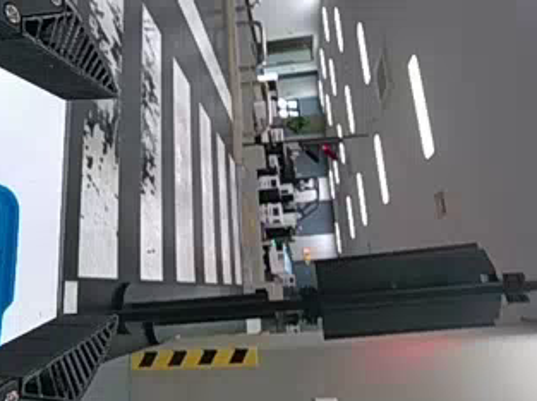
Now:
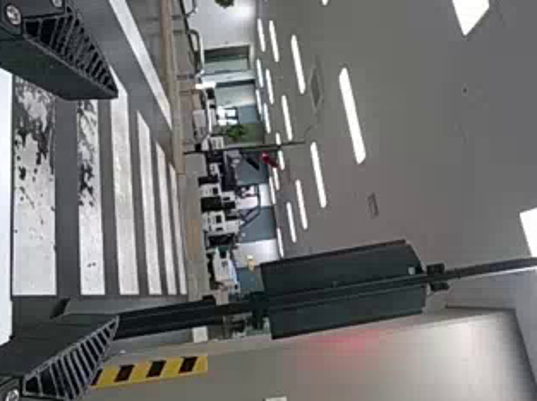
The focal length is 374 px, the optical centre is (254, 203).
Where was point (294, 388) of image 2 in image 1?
[347, 388]
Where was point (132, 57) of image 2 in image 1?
[196, 50]
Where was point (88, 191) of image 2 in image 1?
[149, 180]
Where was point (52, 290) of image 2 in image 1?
[114, 274]
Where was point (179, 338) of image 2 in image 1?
[232, 328]
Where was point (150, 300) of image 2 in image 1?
[205, 289]
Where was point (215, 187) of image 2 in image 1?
[273, 179]
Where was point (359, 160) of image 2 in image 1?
[427, 154]
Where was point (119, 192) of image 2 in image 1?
[179, 182]
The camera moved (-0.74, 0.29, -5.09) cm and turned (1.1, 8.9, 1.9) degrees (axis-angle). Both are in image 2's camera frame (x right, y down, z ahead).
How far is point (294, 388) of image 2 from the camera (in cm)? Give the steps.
Match in image 1: (347, 388)
Lens distortion: small
Corrected for the turn = (347, 388) rotated by (-1.1, -8.9, -1.9) degrees = (294, 390)
Disparity in y = 390 - 388 = 2 px, too small to triangulate
Depth by eye ~ 213.9 cm
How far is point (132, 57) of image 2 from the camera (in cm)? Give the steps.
Match in image 1: (196, 50)
Lens distortion: small
Corrected for the turn = (196, 50) rotated by (-1.1, -8.9, -1.9) degrees = (130, 56)
Disparity in x = 130 - 132 = -2 px, too small to triangulate
Depth by eye ~ 468.3 cm
